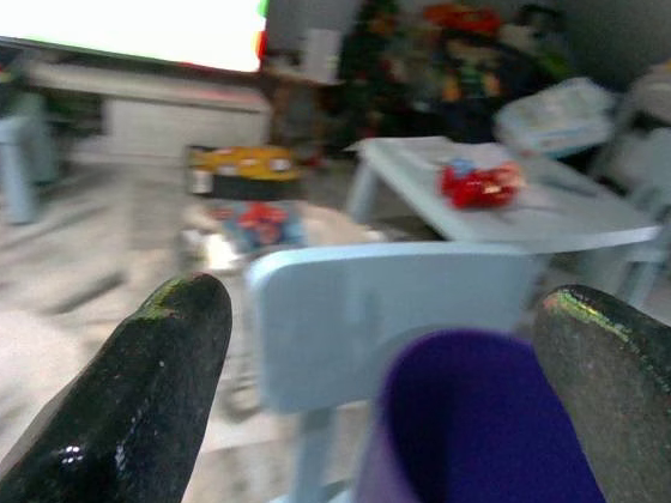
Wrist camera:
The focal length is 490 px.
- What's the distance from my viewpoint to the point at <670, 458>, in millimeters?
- Close to 64 mm.
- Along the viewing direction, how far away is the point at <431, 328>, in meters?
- 0.581 m from the camera.
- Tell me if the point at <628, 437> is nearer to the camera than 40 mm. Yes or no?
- no
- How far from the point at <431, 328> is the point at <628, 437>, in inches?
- It's about 20.4 in.
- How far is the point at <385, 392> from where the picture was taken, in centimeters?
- Approximately 41.8 cm.
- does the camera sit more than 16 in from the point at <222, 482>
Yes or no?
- yes
